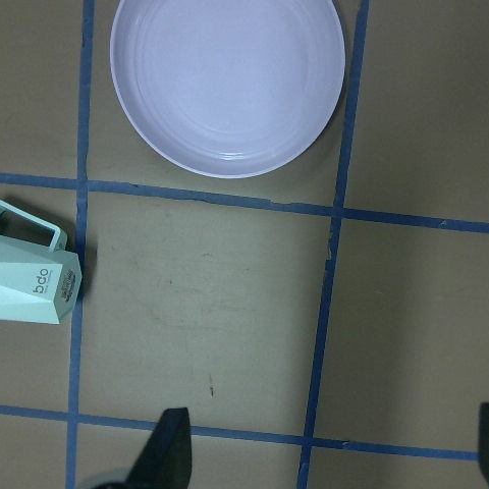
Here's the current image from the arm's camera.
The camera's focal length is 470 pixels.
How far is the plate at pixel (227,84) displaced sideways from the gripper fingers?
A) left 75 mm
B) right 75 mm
A)
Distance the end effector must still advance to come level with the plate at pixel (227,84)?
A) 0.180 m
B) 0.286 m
B)
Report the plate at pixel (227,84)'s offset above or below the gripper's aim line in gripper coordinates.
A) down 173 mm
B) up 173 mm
B)
